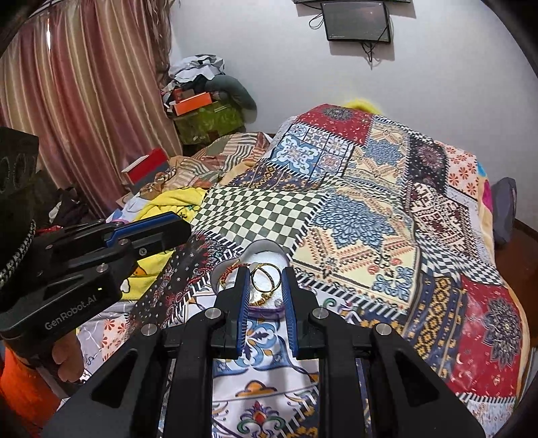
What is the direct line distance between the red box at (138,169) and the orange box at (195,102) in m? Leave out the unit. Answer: 0.670
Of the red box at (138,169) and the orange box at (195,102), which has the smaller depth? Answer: red box
